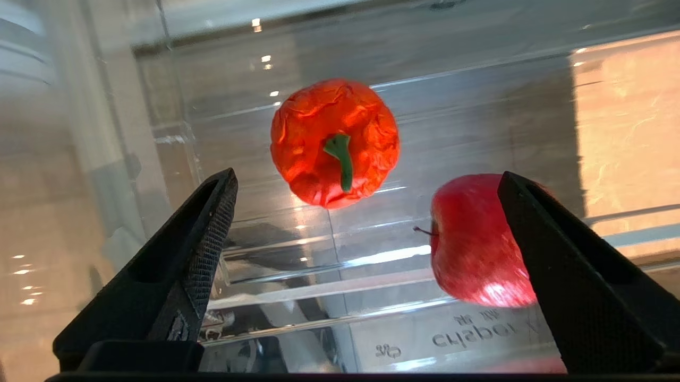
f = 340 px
[request] the depth at the surface at <296, 170>? (Unit: cm)
[reply] Estimated at 18cm.
[request] Work out how far the surface at <307, 144> is from the camera's viewpoint. (Unit: cm)
[reply] 17cm.
[request] Estimate the distance from the camera to the surface at <290, 141>. (Unit: cm)
[reply] Looks like 17cm.
